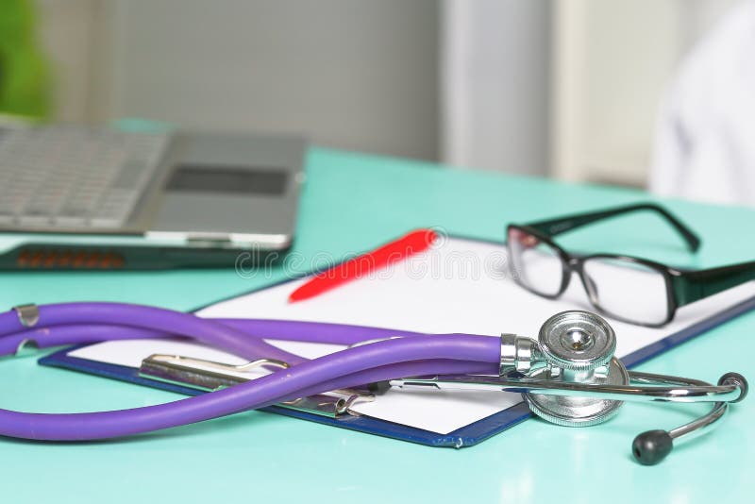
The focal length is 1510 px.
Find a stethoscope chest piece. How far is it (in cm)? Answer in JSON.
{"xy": [579, 365], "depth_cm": 60.6}
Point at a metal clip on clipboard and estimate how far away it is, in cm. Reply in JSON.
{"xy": [231, 377], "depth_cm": 64.5}
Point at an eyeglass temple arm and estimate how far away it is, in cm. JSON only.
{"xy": [613, 212], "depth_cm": 91.5}
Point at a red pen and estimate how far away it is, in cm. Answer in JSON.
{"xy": [366, 263], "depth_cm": 81.7}
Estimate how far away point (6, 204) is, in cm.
86.3
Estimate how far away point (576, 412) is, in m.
0.621
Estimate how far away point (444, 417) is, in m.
0.619
